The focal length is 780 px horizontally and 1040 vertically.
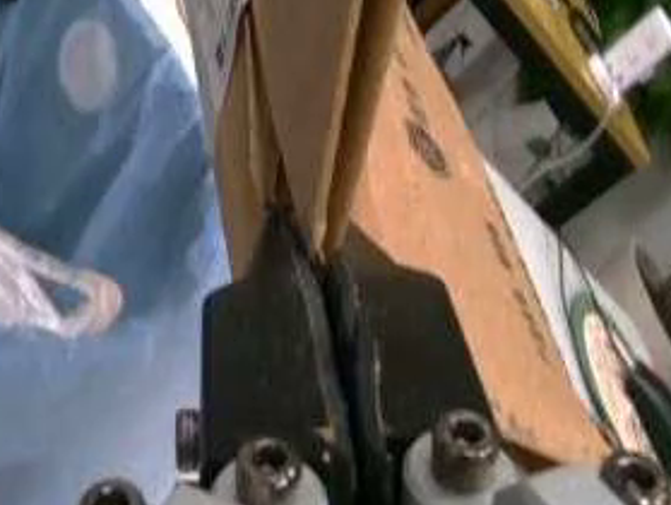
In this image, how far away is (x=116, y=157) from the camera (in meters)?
0.378

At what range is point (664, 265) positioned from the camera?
2880 millimetres

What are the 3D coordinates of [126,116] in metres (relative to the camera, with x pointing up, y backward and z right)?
(0.050, -0.373, -0.103)

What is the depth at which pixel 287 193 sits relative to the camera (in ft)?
0.446

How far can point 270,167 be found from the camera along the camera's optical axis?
141mm

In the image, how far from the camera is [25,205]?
0.398 m

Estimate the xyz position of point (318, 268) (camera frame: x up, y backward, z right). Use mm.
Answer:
(-2, -126, -3)

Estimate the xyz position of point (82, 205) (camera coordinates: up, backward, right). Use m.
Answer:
(0.018, -0.388, -0.130)

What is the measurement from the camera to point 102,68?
37.3 centimetres

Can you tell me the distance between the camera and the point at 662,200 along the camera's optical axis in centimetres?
296.5

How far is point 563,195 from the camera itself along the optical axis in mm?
1884

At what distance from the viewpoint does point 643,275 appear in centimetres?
253.4
